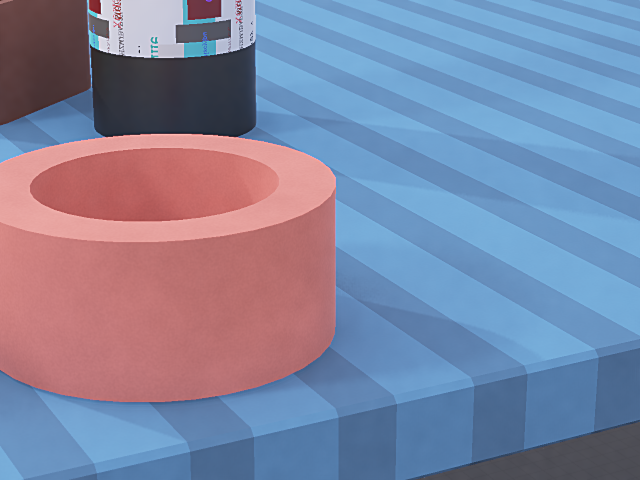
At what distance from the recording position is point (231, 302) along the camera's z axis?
432mm

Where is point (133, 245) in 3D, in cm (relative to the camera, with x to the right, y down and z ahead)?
(-5.1, 0.2, 41.9)

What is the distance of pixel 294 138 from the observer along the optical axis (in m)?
0.70

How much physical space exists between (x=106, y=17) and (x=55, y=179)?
206 millimetres

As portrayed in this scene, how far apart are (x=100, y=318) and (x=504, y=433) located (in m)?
0.13

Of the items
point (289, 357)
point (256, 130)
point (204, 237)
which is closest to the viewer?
point (204, 237)

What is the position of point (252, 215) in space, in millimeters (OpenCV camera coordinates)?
(-19, -7, 441)

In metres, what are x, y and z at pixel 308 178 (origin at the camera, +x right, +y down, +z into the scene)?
(-0.004, -0.019, 0.474)

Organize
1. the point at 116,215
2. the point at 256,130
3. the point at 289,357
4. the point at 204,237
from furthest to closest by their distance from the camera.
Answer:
the point at 256,130
the point at 116,215
the point at 289,357
the point at 204,237

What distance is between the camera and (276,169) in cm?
48.4

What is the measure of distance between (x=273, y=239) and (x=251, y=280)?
1.3cm

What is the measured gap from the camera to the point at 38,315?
1.428 ft

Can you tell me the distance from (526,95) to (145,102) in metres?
0.20

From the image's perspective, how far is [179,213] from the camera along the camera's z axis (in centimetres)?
51.4

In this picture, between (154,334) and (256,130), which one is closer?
(154,334)

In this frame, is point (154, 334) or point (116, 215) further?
point (116, 215)

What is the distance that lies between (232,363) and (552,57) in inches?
18.39

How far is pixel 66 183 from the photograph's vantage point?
0.49 metres

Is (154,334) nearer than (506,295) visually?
Yes

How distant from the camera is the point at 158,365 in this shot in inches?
16.98

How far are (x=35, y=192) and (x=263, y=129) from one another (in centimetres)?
24.8

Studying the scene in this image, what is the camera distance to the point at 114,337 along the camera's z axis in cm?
42.9

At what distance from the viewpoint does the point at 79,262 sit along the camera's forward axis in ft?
1.39
